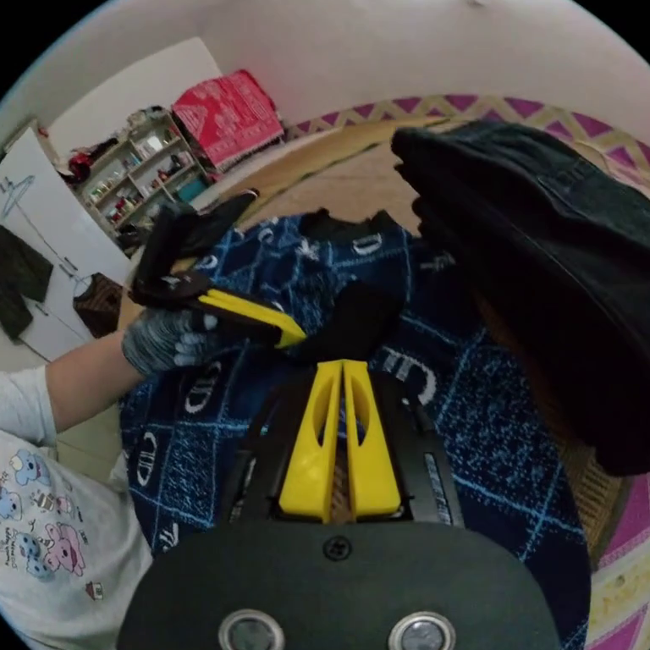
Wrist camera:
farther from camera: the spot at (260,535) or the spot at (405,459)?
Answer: The spot at (405,459)
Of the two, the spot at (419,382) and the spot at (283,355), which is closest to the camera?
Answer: The spot at (419,382)
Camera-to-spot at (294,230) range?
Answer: 468 mm
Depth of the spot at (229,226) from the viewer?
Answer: 675 mm
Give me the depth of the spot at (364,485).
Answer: 57 mm
